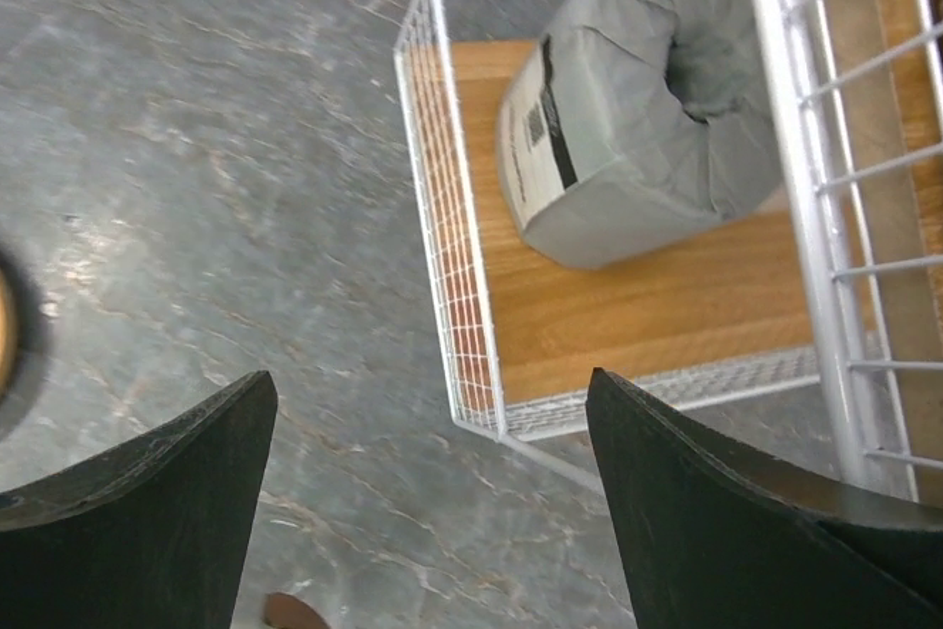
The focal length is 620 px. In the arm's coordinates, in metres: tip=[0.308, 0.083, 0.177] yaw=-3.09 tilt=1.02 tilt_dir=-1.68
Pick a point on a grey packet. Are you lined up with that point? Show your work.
Grey packet: pixel (635, 128)
Spot straight below the gripper: (355, 385)
Gap right in the picture ≈ 0.085 m
Gap up in the picture ≈ 0.090 m
Picture right, in the arm's axes = (cos(yaw), sin(yaw)) = (cos(-3.09), sin(-3.09)) = (-0.999, -0.052)
Picture up, in the arm's axes = (-sin(yaw), cos(yaw)) = (0.052, -0.999)
Move = gap right × picture right + gap up × picture up = 0.085 × (-0.999, -0.052) + 0.090 × (0.052, -0.999) = (-0.080, -0.094) m
Target = tip + move = (0.308, 0.083) + (-0.080, -0.094) = (0.228, -0.011) m
Distance to move = √((-0.080)² + (-0.094)²) = 0.123 m
Lined up (within 0.02 m)? 0.123 ≥ 0.02, so no
